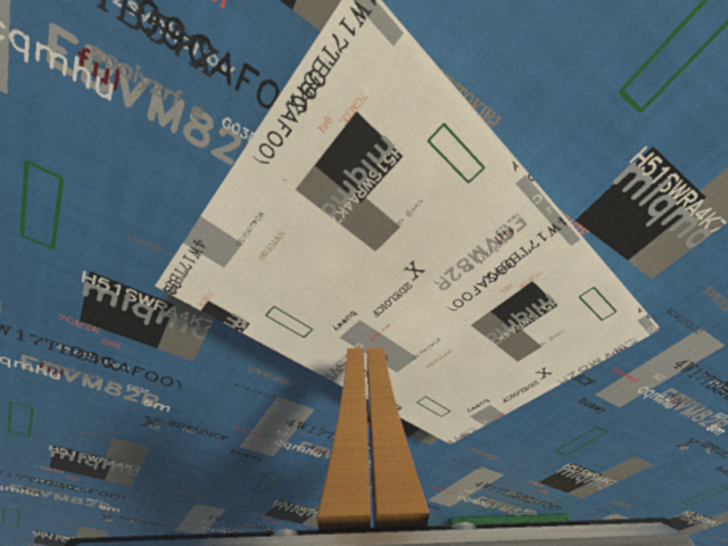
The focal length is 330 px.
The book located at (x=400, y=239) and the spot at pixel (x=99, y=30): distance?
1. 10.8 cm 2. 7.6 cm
1. 10.8 cm
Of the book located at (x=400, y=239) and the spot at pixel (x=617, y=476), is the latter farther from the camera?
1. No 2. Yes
2. Yes
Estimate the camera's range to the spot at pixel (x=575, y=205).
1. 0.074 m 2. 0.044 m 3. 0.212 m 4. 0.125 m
4. 0.125 m
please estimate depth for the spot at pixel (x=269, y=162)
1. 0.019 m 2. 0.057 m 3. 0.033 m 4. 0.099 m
4. 0.099 m
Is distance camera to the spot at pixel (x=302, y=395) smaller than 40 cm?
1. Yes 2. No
1. Yes
